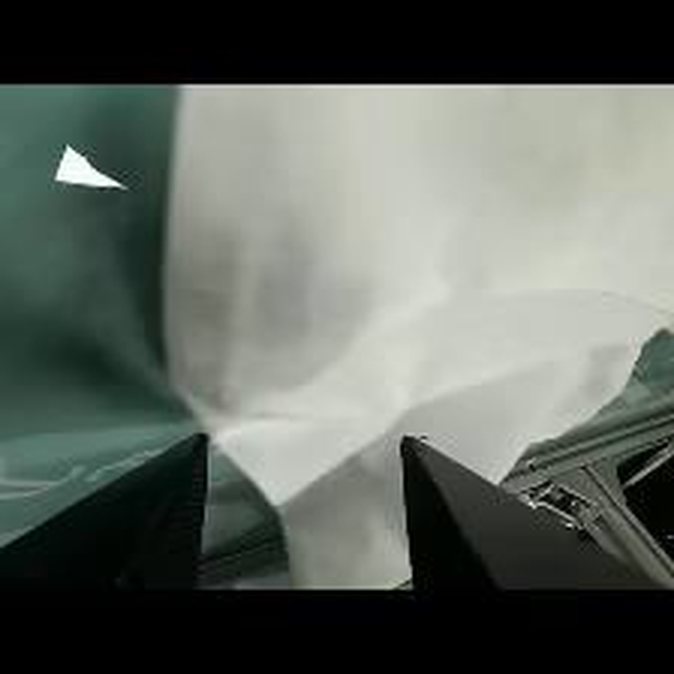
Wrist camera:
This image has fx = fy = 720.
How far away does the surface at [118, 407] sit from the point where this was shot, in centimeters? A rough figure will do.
Roughly 16 centimeters from the viewpoint.

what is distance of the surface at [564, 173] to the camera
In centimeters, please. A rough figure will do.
About 17 centimeters from the camera.

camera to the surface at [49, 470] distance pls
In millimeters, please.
Looks like 164 millimeters.

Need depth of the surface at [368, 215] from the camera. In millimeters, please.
Maybe 147 millimeters.

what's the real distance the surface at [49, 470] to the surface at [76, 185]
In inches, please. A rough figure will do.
They're about 3 inches apart.

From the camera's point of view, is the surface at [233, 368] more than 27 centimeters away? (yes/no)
no

